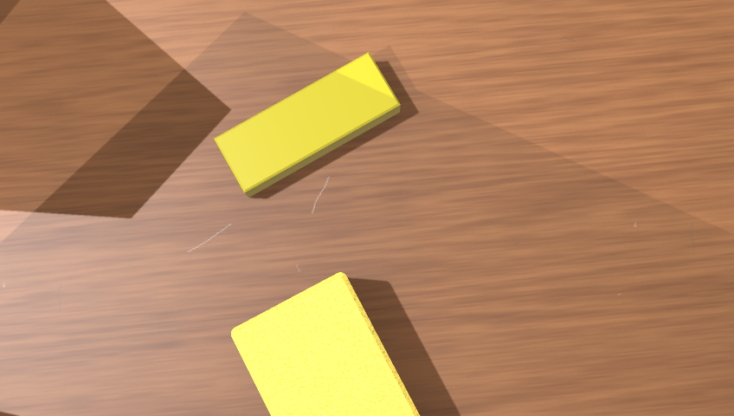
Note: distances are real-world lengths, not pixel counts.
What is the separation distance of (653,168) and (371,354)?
165 millimetres

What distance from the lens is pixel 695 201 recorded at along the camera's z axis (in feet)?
1.33

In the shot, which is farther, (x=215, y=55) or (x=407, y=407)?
(x=215, y=55)

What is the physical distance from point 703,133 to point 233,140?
22.7 centimetres

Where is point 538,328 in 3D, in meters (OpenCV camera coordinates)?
(0.081, 0.057, 0.398)

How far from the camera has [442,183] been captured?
408 millimetres

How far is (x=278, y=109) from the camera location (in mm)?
398

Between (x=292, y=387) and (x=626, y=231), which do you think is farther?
(x=626, y=231)

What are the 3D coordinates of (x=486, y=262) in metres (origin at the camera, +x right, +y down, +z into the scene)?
(0.057, 0.026, 0.403)

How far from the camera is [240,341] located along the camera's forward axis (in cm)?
36.4

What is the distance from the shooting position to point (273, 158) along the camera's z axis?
39.4 centimetres

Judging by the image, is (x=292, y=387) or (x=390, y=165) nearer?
(x=292, y=387)

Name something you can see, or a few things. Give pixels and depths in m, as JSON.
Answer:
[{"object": "block", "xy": [308, 125], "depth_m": 0.396}]

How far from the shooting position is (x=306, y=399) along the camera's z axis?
360 mm

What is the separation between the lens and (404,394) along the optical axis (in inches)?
14.21

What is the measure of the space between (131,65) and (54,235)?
0.09 metres

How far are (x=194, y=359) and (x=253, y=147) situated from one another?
0.10 meters

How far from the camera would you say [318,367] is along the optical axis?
1.189 feet
